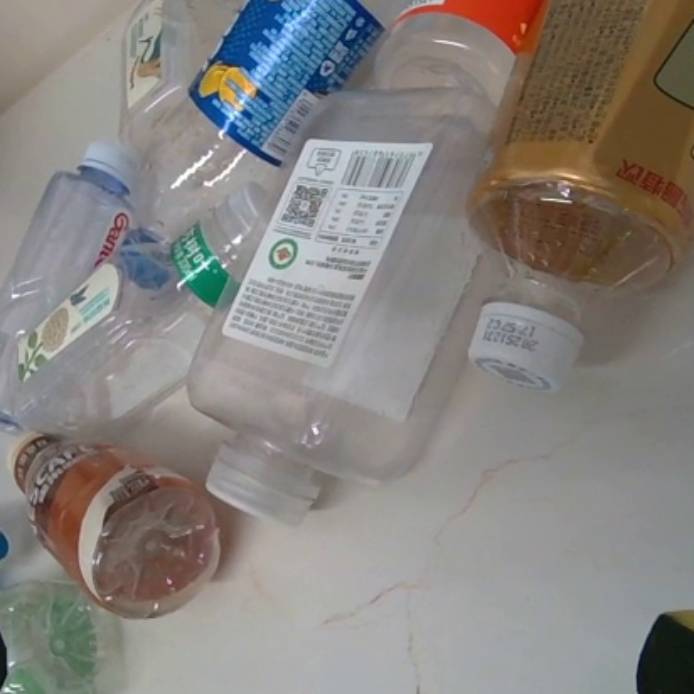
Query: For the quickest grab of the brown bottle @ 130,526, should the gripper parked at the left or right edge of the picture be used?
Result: Left
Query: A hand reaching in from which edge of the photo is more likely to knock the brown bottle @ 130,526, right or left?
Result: Left
